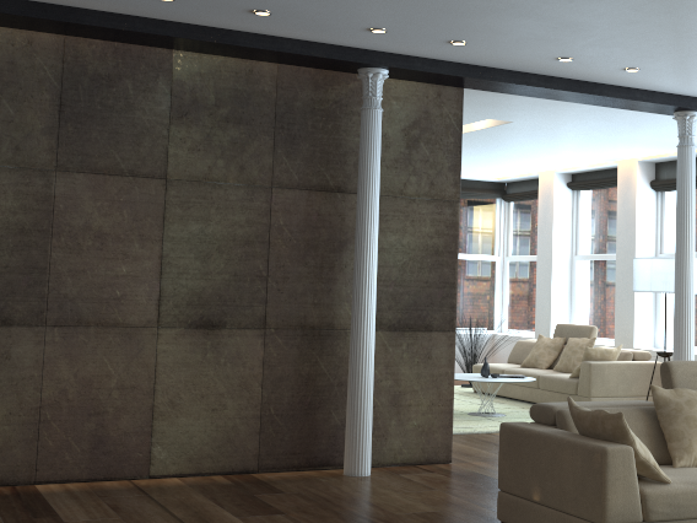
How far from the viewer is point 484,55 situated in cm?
767

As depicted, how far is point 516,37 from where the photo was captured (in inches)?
278

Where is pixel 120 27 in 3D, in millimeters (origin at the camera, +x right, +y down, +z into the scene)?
(-1441, -1488, 6980)

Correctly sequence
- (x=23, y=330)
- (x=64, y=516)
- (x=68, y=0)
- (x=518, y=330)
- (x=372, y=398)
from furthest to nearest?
(x=518, y=330) → (x=372, y=398) → (x=23, y=330) → (x=68, y=0) → (x=64, y=516)

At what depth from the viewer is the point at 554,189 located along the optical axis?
49.2 feet

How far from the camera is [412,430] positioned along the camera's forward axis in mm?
8257

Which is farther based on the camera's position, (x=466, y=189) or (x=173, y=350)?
(x=466, y=189)

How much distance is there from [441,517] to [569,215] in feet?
30.5

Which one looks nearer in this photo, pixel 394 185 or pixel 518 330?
pixel 394 185

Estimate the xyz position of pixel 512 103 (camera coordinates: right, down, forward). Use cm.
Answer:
(146, -141, 960)

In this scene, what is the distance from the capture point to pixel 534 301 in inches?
628

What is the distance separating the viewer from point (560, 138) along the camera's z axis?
457 inches

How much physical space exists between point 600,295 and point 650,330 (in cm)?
123

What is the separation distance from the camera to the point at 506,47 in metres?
7.35

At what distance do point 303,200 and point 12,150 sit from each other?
6.55 ft

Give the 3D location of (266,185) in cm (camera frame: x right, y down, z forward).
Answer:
(-58, -54, 781)

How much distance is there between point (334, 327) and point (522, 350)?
6423 millimetres

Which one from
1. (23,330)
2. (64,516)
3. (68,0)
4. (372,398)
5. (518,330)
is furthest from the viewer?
(518,330)

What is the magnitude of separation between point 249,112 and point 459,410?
5237 mm

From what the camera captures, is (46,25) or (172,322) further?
(172,322)

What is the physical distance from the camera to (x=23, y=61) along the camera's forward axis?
282 inches

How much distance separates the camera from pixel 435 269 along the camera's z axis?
834 cm

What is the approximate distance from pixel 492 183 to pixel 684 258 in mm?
7829
